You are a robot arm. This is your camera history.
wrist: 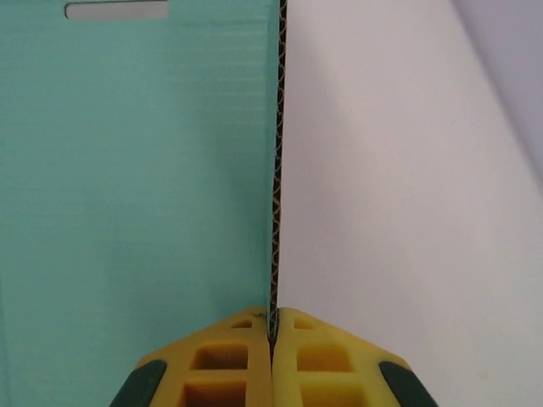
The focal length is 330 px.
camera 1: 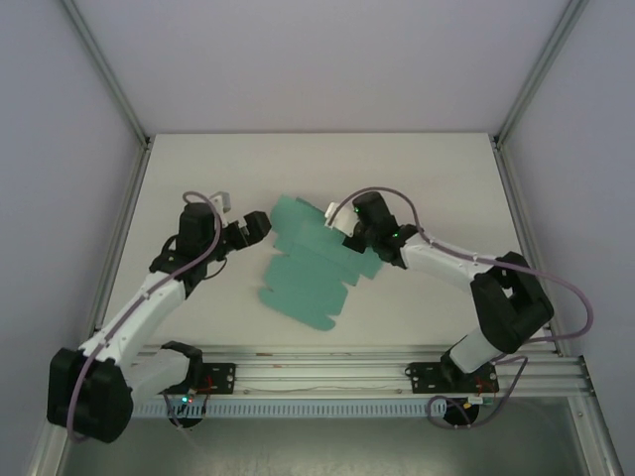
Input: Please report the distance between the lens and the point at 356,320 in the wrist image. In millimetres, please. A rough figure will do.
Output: 228
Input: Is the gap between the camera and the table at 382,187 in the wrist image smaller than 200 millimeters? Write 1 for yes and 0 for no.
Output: 0
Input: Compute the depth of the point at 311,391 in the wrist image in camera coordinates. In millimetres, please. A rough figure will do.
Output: 59
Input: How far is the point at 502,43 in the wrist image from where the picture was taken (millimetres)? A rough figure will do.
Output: 382
